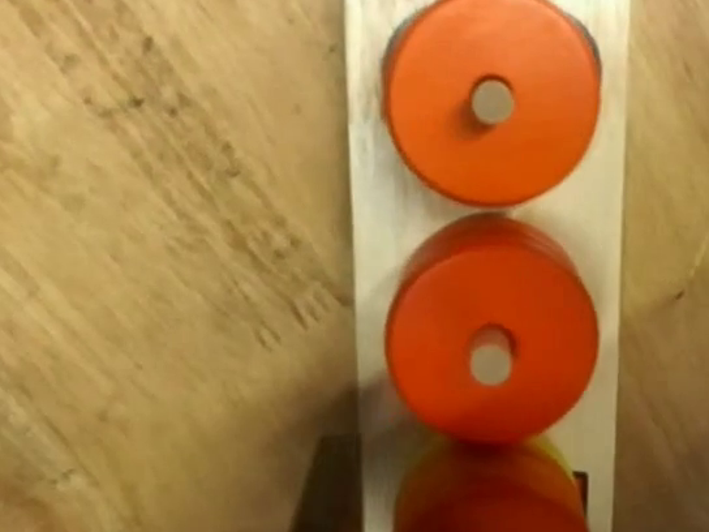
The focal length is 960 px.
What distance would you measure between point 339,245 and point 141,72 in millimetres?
52

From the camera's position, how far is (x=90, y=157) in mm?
203

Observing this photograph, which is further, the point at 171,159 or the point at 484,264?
the point at 171,159

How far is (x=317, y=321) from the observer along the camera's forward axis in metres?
0.204

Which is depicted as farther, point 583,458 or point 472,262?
point 583,458

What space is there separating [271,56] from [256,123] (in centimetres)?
1.3

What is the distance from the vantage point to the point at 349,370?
0.205 meters

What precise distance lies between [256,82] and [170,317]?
0.052 metres

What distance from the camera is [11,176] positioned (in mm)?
205

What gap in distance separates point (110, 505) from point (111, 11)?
10.6 centimetres

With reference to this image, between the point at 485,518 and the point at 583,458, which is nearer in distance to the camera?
the point at 485,518

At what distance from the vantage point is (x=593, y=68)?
0.158m

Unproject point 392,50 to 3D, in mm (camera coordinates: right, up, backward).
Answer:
(7, 37, -167)

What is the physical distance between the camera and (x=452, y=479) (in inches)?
6.44

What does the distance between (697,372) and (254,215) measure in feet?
0.325

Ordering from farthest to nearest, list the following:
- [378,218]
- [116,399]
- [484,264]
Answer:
[116,399]
[378,218]
[484,264]

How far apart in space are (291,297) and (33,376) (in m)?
0.060

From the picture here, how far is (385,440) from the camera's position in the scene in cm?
19.7

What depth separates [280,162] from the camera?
0.652ft

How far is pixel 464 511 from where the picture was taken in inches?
6.15

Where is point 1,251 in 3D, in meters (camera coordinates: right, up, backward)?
(-0.073, 0.003, -0.209)

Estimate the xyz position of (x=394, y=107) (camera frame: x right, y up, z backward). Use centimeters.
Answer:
(0.7, 2.6, -16.2)

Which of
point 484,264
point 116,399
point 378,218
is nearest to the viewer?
point 484,264
